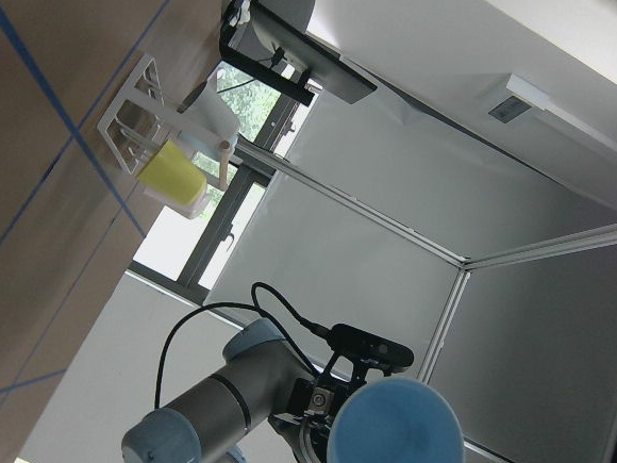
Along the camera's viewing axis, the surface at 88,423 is 7.7 ft out.
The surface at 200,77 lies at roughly 3.5 ft from the camera.
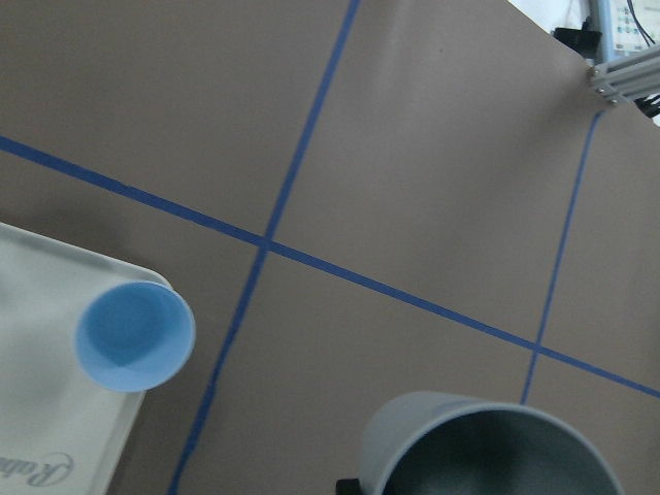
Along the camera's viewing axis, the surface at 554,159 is 2.1 ft out.
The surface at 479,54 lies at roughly 1.9 ft from the camera.
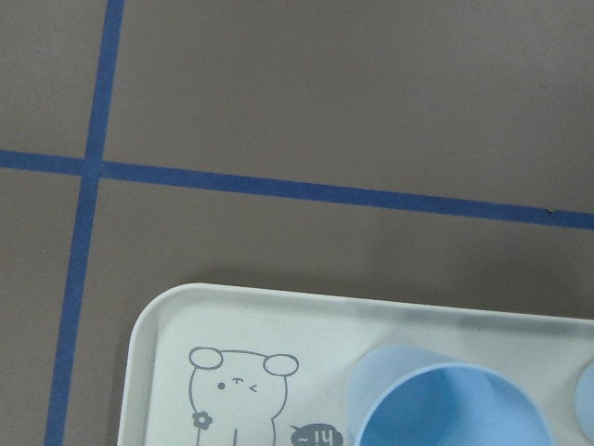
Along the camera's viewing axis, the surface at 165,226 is 0.8 ft out.
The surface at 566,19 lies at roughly 0.9 ft from the camera.
